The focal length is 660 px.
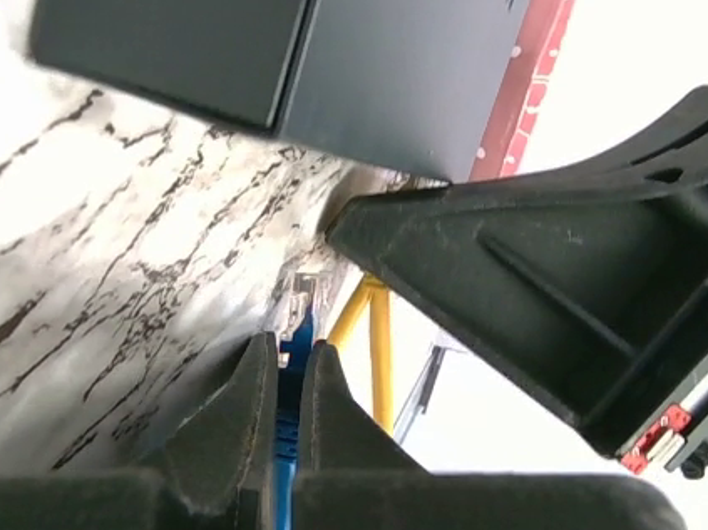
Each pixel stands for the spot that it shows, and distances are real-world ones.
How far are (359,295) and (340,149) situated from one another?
5.00 inches

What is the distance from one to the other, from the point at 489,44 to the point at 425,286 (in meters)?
0.06

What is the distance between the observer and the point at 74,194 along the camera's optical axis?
0.07 meters

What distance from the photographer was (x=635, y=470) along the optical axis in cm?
16.1

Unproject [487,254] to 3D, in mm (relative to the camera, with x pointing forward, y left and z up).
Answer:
(164, -33, 2)

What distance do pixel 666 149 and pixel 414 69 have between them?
0.11 m

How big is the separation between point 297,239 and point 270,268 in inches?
0.49

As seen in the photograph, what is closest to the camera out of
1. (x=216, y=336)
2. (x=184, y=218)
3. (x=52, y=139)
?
(x=52, y=139)

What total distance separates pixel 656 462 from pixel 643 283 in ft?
0.15

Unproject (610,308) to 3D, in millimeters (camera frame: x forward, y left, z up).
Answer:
(172, -66, -11)

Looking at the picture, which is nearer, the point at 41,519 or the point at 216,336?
the point at 41,519

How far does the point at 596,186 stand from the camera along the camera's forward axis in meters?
0.16

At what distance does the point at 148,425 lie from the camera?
0.11 metres

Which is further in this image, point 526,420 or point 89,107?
point 526,420

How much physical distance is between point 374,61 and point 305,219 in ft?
0.26

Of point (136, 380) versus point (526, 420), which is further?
point (526, 420)

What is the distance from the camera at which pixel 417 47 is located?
91mm

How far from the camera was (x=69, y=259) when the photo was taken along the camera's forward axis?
0.244ft

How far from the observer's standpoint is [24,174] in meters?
0.06

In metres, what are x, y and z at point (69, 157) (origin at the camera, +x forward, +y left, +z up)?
(0.068, 0.030, 0.011)

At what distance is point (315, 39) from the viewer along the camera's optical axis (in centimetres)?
5.5

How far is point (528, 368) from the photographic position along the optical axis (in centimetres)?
17.0

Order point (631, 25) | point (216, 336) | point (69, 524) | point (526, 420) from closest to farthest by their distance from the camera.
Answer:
point (69, 524) < point (216, 336) < point (631, 25) < point (526, 420)
